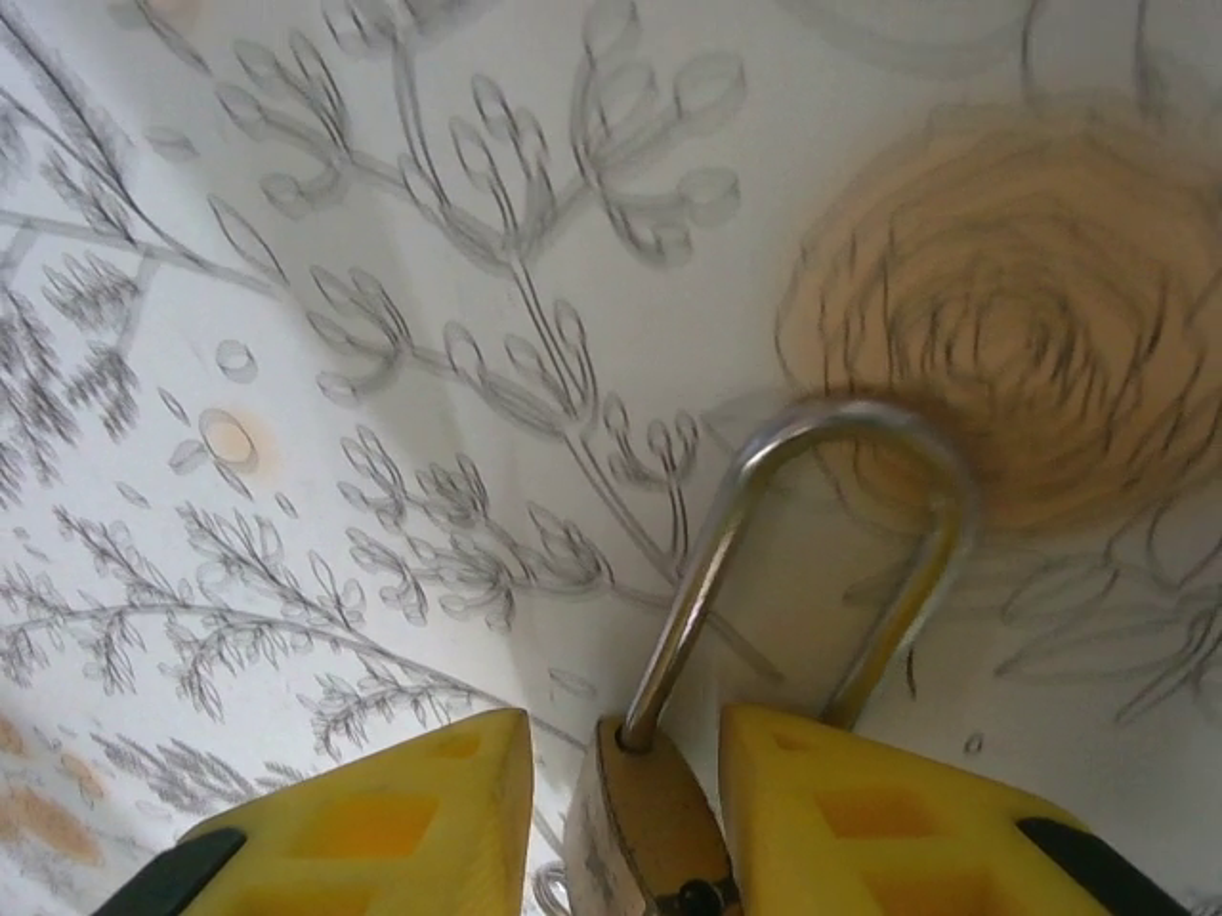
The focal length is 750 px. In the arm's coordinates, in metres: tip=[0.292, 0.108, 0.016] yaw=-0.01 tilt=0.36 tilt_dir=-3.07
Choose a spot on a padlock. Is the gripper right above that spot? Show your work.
Padlock: at (673, 831)
Where the gripper would land: (626, 741)
Gap right in the picture ≈ 0.009 m
Gap up in the picture ≈ -0.001 m
Picture right, in the arm's axes = (cos(yaw), sin(yaw)) = (cos(-0.01), sin(-0.01)) = (1.000, -0.010)
Picture up, in the arm's axes = (-sin(yaw), cos(yaw)) = (0.010, 1.000)
Move = gap right × picture right + gap up × picture up = 0.009 × (1.000, -0.010) + (-0.001) × (0.010, 1.000) = (0.009, -0.001) m
Target = tip + move = (0.292, 0.108) + (0.009, -0.001) = (0.301, 0.107) m
Distance to move = √(0.009² + (-0.001)²) = 0.009 m
Lined up (within 0.02 m)? 0.009 < 0.02, so yes
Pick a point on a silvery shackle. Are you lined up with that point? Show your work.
Silvery shackle: at (841, 487)
Where the gripper would land: (626, 741)
Gap right in the picture ≈ 0.022 m
Gap up in the picture ≈ 0.037 m
Picture right, in the arm's axes = (cos(yaw), sin(yaw)) = (cos(-0.01), sin(-0.01)) = (1.000, -0.010)
Picture up, in the arm's axes = (-sin(yaw), cos(yaw)) = (0.010, 1.000)
Move = gap right × picture right + gap up × picture up = 0.022 × (1.000, -0.010) + 0.037 × (0.010, 1.000) = (0.022, 0.037) m
Target = tip + move = (0.292, 0.108) + (0.022, 0.037) = (0.314, 0.145) m
Distance to move = √(0.022² + 0.037²) = 0.043 m
Lined up (within 0.02 m)? 0.043 ≥ 0.02, so no
